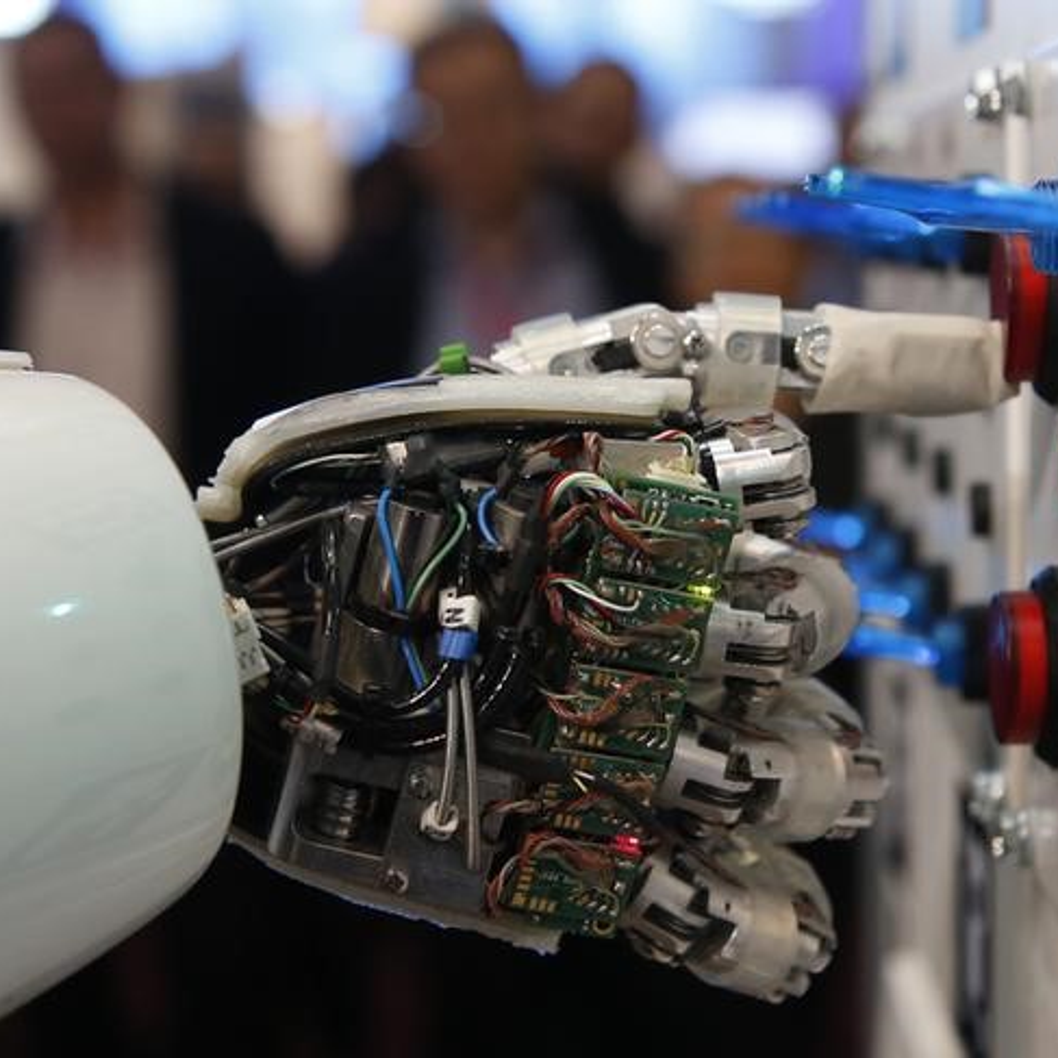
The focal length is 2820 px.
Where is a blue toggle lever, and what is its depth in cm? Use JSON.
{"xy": [963, 203], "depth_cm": 52.5}
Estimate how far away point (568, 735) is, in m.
0.576
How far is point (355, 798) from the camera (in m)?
0.590
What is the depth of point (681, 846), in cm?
62.6
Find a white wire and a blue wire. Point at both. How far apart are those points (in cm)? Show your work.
White wire: pixel (470, 774), depth ≈ 56.7 cm
Blue wire: pixel (398, 587), depth ≈ 57.3 cm
Difference across the image ≈ 4.0 cm
Depth difference = 57.3 − 56.7 = 0.6 cm
Straight-line distance = √(difference across the image² + depth difference²) = √(4.0² + 0.6²) = 4.0 cm
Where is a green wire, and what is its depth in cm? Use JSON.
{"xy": [437, 559], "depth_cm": 57.4}
